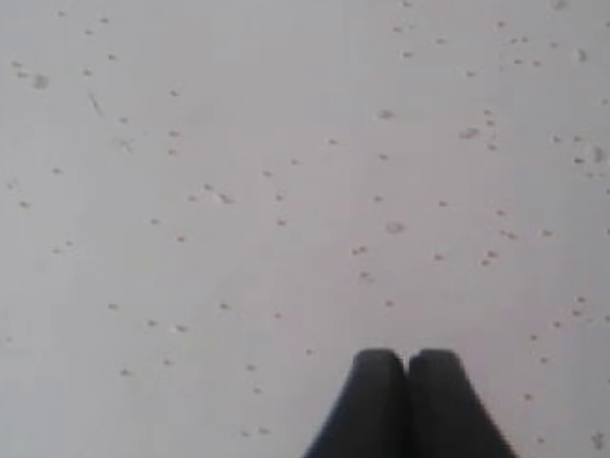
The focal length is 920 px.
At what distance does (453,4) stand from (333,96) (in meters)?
0.051

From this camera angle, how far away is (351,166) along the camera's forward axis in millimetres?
302

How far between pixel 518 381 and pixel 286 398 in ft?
0.247

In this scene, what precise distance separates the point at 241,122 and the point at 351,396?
8.24 inches

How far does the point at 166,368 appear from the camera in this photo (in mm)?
302

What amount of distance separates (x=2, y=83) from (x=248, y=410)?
0.130 m

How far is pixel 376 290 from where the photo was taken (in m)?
0.301

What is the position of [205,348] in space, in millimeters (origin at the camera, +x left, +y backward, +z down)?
(31, -301, 38)

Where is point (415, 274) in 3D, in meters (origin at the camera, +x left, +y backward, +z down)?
(-0.036, -0.301, 0.015)

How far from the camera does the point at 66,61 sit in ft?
0.998

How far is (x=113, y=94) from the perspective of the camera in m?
0.304

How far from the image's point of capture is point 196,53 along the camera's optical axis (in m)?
0.304

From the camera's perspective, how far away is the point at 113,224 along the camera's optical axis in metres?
0.303

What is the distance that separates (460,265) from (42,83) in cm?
14.7

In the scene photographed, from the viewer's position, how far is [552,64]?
0.988ft

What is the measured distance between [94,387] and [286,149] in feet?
0.314

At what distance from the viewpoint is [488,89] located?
0.989 feet

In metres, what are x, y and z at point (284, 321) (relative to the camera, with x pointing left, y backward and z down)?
(0.006, -0.301, 0.030)
